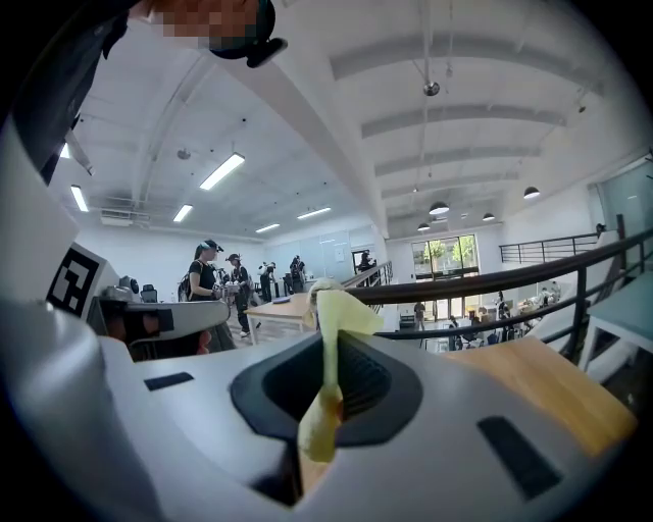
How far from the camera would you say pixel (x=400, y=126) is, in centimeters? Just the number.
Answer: 224.3
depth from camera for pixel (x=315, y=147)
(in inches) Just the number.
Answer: 44.5
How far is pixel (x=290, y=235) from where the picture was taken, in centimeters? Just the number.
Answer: 591.6
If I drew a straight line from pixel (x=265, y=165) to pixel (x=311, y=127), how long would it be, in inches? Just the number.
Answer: 118.2
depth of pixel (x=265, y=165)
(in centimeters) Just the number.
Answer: 322.1
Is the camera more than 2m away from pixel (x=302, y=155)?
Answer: Yes.
